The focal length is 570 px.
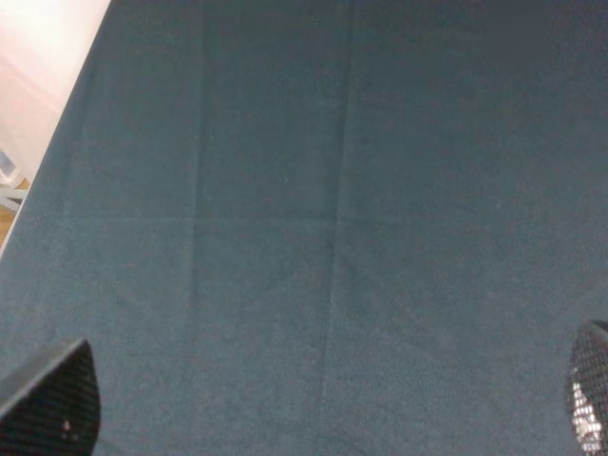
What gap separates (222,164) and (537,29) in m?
0.283

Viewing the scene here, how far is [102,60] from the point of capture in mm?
470

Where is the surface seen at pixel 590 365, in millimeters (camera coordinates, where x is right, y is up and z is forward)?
(49, -23, 102)

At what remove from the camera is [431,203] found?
38.9cm

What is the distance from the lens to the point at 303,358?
33.6cm

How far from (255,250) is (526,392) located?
0.596 feet

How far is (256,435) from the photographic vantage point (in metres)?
0.315

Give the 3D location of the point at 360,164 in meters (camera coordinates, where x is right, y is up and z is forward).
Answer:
(0.036, 0.047, 0.407)

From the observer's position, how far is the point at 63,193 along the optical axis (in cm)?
40.2

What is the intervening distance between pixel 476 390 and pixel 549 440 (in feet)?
0.143

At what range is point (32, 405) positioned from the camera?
0.086 metres

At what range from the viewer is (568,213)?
1.256 feet

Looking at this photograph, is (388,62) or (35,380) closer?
(35,380)

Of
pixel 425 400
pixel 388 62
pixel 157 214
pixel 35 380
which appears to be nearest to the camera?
pixel 35 380

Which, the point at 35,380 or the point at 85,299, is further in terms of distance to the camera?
the point at 85,299

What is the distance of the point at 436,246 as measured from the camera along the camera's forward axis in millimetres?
372

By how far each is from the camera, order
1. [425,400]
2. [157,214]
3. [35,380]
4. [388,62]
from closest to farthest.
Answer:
[35,380], [425,400], [157,214], [388,62]

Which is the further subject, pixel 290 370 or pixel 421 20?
pixel 421 20

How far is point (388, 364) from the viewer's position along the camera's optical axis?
1.094 feet

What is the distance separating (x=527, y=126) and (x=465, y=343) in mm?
178

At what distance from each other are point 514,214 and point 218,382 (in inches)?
8.59

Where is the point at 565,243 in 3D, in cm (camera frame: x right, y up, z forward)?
(16.4, -0.8, 37.1)

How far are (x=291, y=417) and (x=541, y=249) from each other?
0.189 m
